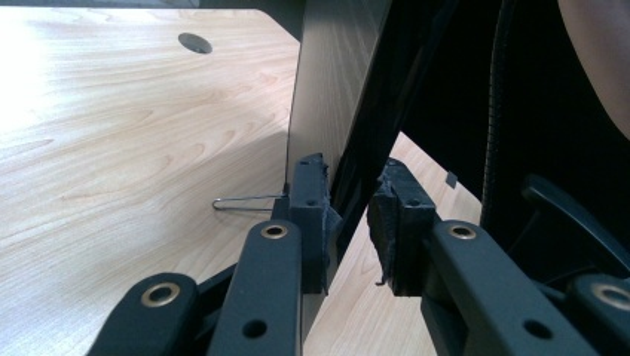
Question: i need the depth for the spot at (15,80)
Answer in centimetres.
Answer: 29.2 centimetres

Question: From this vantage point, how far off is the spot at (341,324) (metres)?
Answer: 0.298 metres

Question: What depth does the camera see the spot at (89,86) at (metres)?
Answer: 0.329 metres

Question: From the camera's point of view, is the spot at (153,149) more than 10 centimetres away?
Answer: yep

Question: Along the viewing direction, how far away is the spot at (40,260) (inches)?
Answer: 8.5 inches

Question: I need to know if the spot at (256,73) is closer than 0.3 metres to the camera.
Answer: nope

